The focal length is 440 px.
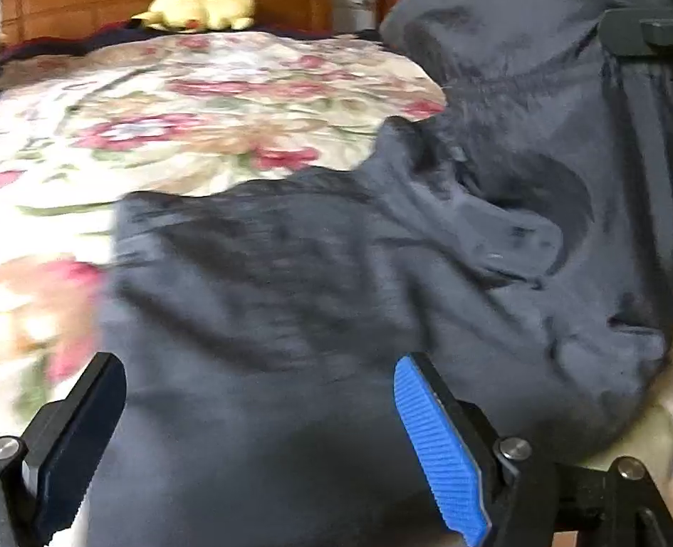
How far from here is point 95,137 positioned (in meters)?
0.552

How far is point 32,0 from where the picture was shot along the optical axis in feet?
3.620

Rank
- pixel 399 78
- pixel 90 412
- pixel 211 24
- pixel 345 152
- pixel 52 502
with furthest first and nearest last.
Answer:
pixel 211 24, pixel 399 78, pixel 345 152, pixel 90 412, pixel 52 502

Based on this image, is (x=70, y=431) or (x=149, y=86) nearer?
(x=70, y=431)

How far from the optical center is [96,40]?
3.886ft

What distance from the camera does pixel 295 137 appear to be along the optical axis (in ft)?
1.971

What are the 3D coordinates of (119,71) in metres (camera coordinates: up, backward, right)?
(0.535, -0.970, -0.555)

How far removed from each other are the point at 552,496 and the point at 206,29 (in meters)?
1.668

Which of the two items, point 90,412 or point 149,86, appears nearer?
point 90,412

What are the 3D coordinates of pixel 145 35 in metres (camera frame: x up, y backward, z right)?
(0.814, -1.238, -0.621)

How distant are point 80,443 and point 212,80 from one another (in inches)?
39.76

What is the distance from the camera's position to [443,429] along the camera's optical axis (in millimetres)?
94

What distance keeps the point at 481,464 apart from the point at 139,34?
1577 mm

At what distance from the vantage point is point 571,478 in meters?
0.077

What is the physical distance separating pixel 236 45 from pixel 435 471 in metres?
1.487

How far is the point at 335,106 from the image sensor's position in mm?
762

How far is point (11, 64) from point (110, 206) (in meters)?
1.176

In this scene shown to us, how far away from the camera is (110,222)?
14.08 inches

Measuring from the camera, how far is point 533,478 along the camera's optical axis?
0.243 ft

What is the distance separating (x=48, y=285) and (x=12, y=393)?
0.347ft

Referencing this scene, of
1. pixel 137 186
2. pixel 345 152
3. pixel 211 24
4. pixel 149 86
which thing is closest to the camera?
pixel 137 186

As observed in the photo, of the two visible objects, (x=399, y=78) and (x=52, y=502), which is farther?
(x=399, y=78)

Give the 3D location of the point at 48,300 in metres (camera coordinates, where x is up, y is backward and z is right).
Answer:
(-0.022, -0.262, -0.200)
